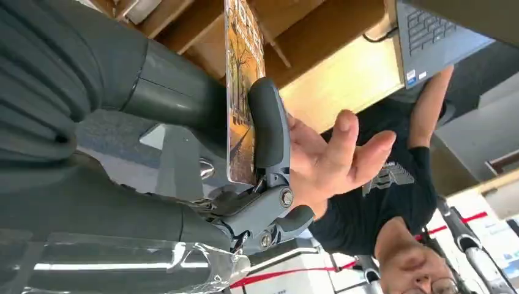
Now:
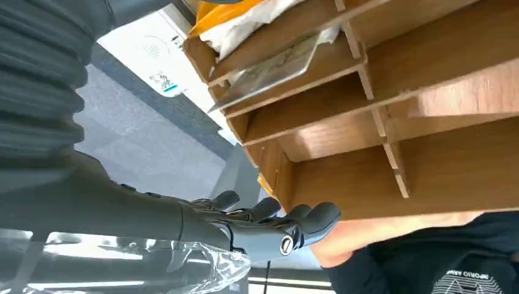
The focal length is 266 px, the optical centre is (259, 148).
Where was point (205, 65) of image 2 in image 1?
[107, 4]
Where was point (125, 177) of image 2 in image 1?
hidden
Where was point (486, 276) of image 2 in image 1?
[393, 163]
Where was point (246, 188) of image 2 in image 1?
[188, 182]
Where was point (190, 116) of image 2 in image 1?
[103, 133]
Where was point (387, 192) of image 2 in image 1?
[280, 71]
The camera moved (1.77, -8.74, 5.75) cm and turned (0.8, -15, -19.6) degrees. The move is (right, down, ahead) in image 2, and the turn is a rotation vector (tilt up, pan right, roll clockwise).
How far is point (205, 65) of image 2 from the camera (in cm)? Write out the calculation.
In image 1: (107, 4)
Lens distortion: small
With the camera's turn undone = (107, 4) rotated by (-0.8, 15, 19.6) degrees = (238, -8)
Disparity in y = -8 - 65 = -73 px
Pixels from centre = -8 - 148 = -156 px
Depth = (focal length · move down - pixels from centre · move ahead) / disparity = (266 · (-8.74) - (-156) · 5.75) / (-73) = (-2324.84 - (-897)) / (-73) = -1427.84 / (-73) = 19.6 cm
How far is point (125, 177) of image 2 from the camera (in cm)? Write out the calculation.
In image 1: hidden, so can't triangulate
Depth by eye ≈ 258.8 cm
